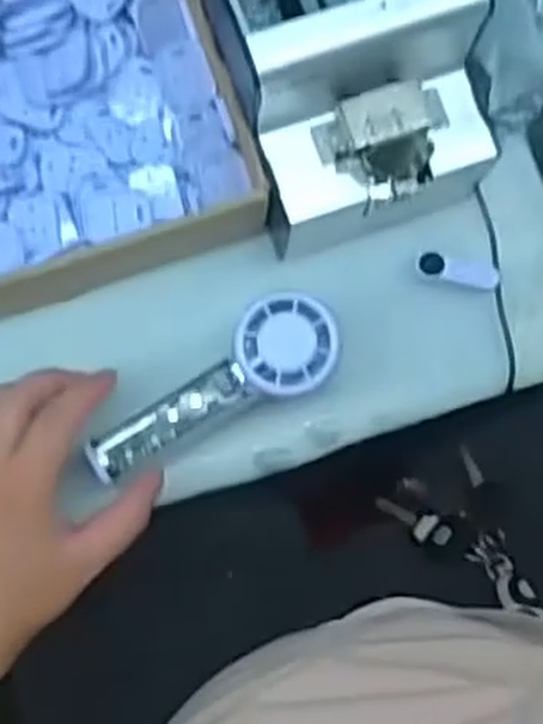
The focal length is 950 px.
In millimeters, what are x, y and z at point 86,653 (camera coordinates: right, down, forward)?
(-115, 181, 590)

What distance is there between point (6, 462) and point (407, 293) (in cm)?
25.4

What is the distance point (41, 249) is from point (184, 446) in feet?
0.48

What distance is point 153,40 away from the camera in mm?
559

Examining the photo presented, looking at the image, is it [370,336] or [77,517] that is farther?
[370,336]

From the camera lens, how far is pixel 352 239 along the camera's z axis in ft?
1.87

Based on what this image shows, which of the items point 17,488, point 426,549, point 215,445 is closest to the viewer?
point 17,488

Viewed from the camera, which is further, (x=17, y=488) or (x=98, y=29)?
(x=98, y=29)

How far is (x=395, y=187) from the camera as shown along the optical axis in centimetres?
51.7

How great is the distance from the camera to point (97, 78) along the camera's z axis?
56.9 centimetres

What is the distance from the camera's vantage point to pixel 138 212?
1.819 ft

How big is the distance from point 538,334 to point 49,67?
33.9cm

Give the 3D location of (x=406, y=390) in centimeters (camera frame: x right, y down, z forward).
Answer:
(8.2, 1.7, 57.7)

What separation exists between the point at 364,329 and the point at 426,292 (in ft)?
0.14

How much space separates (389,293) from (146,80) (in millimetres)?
195

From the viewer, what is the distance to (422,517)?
675mm

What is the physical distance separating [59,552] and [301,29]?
0.29 meters

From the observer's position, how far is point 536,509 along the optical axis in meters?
0.71

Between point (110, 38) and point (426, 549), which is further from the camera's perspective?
point (426, 549)

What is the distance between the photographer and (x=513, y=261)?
584mm

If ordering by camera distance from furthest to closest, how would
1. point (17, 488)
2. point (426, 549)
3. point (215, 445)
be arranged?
point (426, 549) > point (215, 445) > point (17, 488)

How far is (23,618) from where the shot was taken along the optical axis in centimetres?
48.8

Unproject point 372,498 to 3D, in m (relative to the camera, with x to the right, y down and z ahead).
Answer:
(0.077, 0.103, 0.722)
